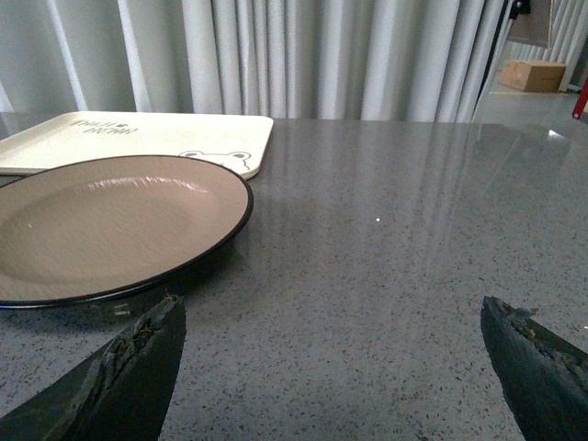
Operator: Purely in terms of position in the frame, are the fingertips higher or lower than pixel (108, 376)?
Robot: higher
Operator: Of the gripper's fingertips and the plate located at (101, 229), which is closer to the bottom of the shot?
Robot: the gripper's fingertips
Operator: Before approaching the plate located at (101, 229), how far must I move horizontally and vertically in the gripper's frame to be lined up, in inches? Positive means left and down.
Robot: [7.0, 3.6]
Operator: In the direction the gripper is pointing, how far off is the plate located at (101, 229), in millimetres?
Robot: 196
